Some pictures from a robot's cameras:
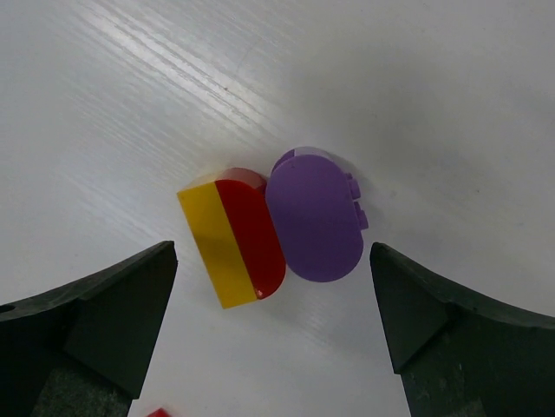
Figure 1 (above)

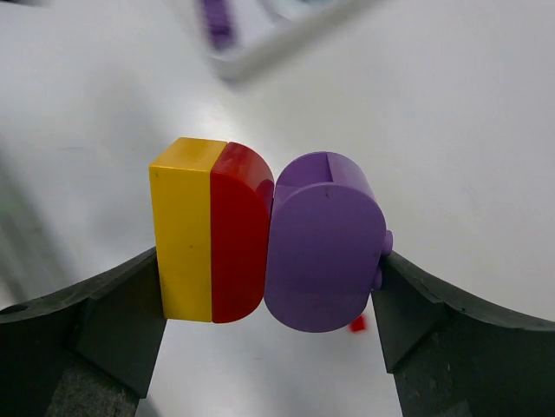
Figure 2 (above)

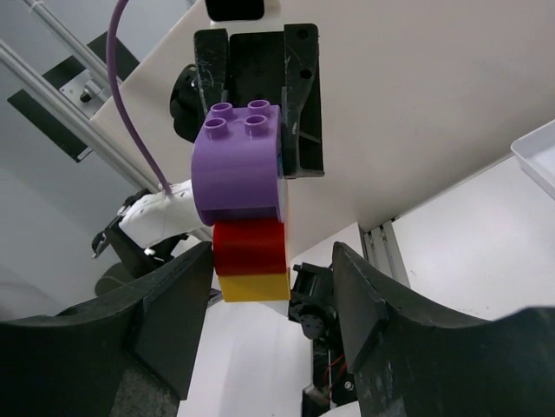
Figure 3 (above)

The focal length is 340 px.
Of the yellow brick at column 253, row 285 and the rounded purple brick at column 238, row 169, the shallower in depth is the rounded purple brick.
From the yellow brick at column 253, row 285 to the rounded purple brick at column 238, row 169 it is 6 cm.
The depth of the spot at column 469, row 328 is 4 cm.
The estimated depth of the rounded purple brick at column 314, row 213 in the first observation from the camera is 15 cm.
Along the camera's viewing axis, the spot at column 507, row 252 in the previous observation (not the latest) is 35 cm out.
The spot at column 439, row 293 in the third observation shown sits 50 cm from the camera.
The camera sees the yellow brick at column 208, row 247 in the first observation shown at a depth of 16 cm.
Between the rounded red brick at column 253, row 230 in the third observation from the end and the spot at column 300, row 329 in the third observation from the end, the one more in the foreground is the rounded red brick at column 253, row 230 in the third observation from the end.
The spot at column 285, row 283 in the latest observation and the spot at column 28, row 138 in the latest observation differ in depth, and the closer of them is the spot at column 285, row 283 in the latest observation.
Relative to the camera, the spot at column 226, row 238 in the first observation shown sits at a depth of 16 cm.
